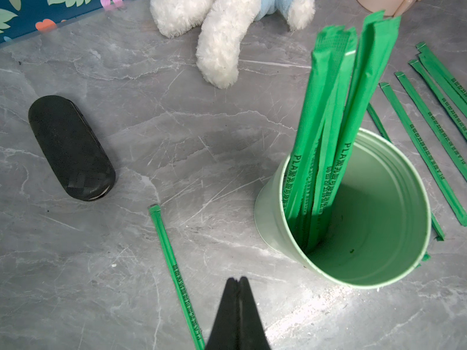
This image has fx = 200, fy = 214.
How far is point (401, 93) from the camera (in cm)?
33.0
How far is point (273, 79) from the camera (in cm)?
33.0
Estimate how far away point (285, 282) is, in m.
0.260
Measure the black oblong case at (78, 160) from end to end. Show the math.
Physical size ≈ 16.7 cm
Edges: (41, 97), (100, 198)
Size in the image = √((100 - 41)² + (198 - 97)²) = 117 px
